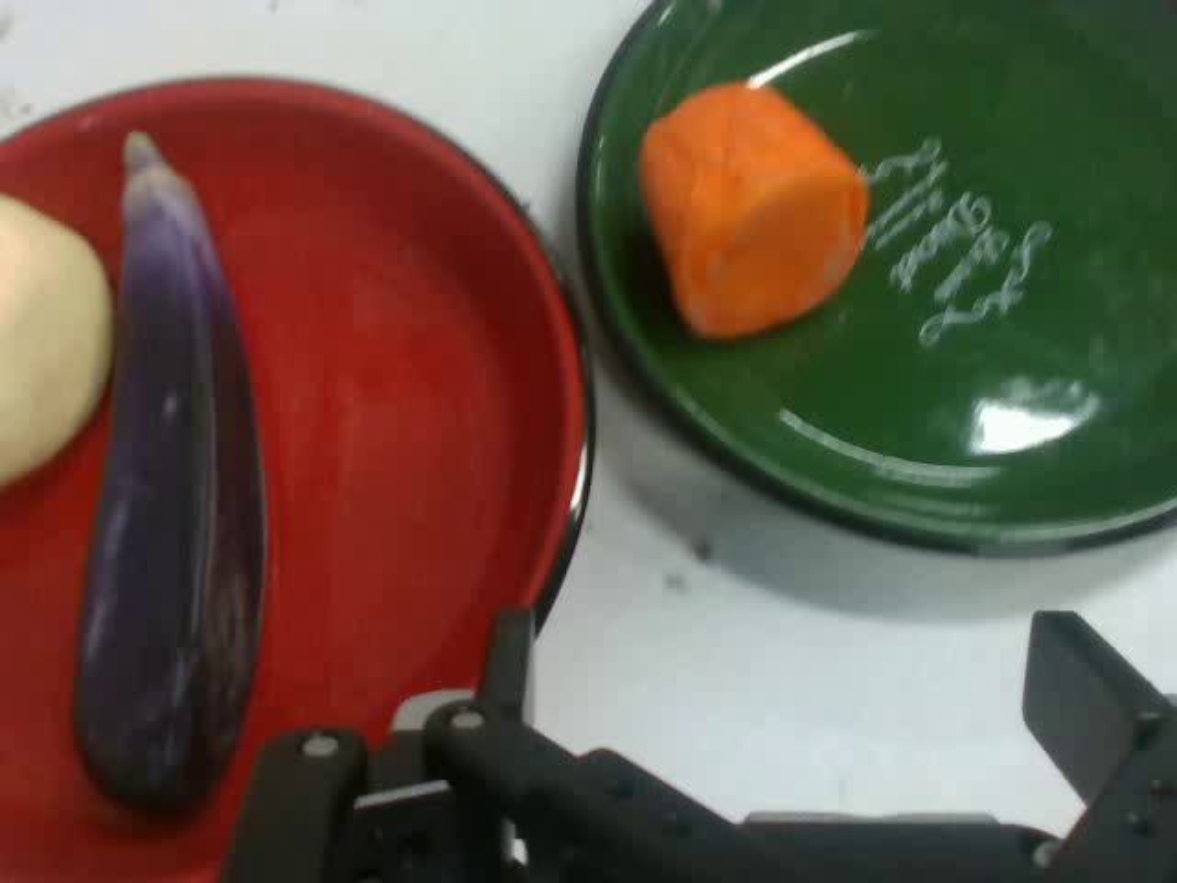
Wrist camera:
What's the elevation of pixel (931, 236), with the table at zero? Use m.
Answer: 0.000
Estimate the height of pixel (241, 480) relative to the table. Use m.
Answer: 0.019
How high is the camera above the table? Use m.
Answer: 0.308
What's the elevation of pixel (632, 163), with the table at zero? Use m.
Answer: 0.025
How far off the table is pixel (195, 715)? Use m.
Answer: 0.028
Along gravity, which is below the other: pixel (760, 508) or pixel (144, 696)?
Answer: pixel (760, 508)
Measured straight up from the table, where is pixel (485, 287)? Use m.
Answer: 0.017
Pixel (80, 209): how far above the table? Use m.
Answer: 0.018
